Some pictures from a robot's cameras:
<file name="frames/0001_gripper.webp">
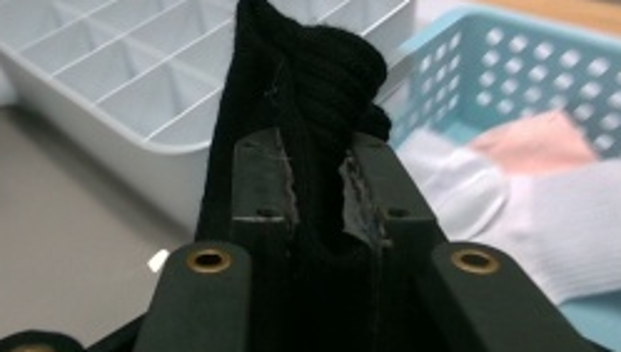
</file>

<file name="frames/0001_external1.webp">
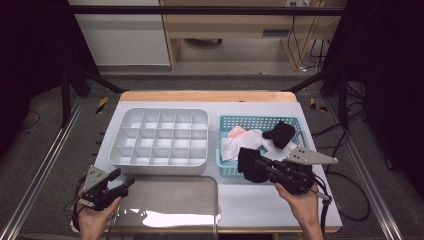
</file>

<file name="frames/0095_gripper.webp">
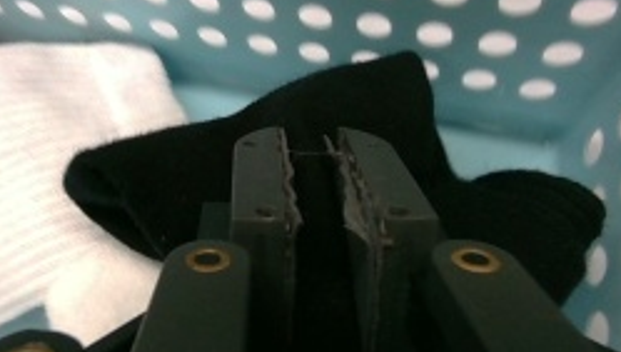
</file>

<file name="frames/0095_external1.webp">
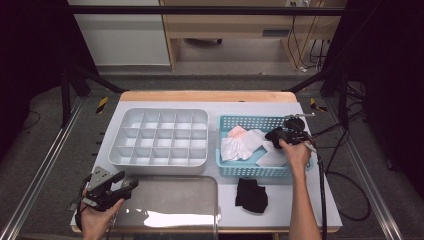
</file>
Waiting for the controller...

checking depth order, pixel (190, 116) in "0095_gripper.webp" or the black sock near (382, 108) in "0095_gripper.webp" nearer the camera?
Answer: I'd say the black sock near (382, 108) in "0095_gripper.webp".
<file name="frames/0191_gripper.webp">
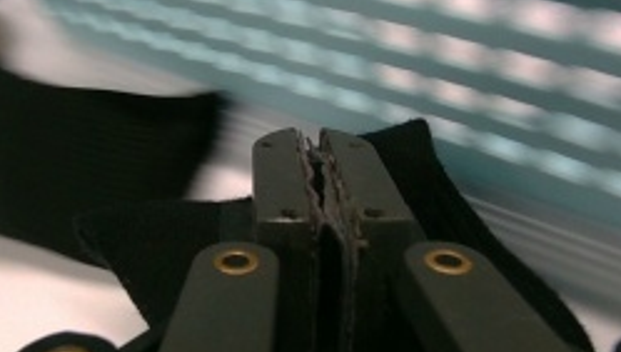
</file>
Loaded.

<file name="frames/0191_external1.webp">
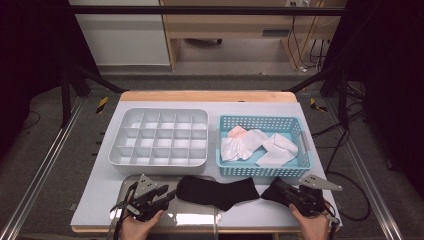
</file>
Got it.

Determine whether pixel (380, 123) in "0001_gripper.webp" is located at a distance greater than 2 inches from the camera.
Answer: yes
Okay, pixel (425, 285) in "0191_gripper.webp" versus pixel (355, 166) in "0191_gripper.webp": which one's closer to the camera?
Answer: Pixel (425, 285) in "0191_gripper.webp" is the nearer one.
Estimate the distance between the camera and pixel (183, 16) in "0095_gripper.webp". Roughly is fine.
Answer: Estimated at 6 inches.
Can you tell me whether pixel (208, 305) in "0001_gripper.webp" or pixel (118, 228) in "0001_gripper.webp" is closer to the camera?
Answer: pixel (208, 305) in "0001_gripper.webp"
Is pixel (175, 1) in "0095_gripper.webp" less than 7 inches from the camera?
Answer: yes
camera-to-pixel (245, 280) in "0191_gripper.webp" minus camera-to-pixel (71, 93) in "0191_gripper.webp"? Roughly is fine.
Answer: -5 inches.
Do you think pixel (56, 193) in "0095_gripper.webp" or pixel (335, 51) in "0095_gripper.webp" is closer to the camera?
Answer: Pixel (56, 193) in "0095_gripper.webp" is in front.
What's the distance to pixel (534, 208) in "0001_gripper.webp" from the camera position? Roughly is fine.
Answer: About 12 inches.
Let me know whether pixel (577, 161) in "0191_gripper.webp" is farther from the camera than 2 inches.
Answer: yes
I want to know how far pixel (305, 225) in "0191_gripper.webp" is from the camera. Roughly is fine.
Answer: Estimated at 3 inches.
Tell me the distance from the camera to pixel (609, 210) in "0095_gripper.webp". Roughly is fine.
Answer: The camera is 5 inches from pixel (609, 210) in "0095_gripper.webp".
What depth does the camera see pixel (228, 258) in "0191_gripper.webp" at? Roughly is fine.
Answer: Close to 3 inches.
